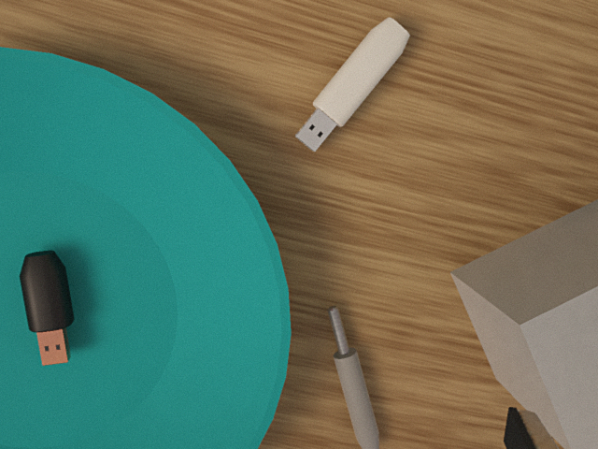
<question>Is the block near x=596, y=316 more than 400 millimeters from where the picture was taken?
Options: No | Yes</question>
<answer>No</answer>
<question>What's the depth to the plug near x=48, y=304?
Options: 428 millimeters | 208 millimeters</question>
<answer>208 millimeters</answer>
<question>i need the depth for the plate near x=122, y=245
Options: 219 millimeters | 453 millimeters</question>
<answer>219 millimeters</answer>
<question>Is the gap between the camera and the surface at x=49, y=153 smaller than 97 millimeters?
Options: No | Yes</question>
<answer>No</answer>
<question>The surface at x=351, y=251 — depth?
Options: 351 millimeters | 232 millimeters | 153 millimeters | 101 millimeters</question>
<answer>232 millimeters</answer>
